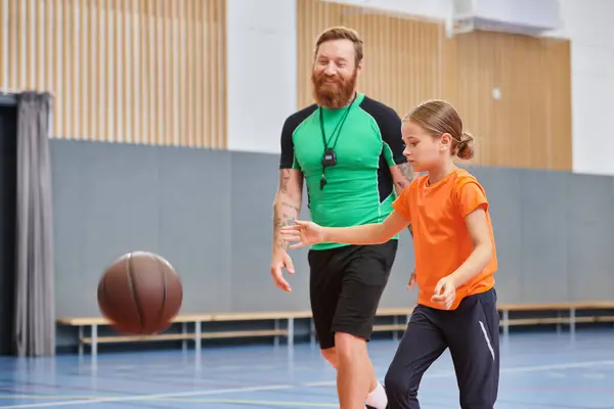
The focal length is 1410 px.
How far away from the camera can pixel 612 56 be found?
81.4 ft

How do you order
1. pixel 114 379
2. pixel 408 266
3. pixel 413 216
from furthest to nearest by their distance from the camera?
pixel 408 266 > pixel 114 379 > pixel 413 216

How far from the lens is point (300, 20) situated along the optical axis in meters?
20.1

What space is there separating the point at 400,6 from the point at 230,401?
483 inches

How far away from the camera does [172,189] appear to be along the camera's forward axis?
1857cm

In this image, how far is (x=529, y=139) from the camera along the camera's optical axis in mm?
23714

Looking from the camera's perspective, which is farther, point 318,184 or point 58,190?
point 58,190

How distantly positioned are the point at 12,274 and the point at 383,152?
11213 millimetres

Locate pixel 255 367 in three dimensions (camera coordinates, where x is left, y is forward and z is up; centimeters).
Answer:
(52, 1435, -166)

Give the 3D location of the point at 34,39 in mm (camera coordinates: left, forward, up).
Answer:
(3290, 17056, 1993)

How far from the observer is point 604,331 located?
75.2 ft

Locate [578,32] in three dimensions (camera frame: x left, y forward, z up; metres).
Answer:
(-4.64, 24.15, 2.95)

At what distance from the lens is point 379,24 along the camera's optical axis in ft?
69.4

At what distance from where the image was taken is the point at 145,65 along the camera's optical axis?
18260mm

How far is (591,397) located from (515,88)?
13.8 meters

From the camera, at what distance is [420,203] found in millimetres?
5376

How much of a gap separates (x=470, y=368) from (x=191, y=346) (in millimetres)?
13810

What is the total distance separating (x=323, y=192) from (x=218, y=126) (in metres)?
12.6

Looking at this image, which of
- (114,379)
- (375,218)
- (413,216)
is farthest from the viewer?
(114,379)

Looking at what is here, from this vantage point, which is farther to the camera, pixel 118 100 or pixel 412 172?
pixel 118 100

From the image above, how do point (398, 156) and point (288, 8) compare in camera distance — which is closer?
point (398, 156)

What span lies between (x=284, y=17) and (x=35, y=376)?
8.26m

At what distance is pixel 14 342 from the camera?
54.6ft
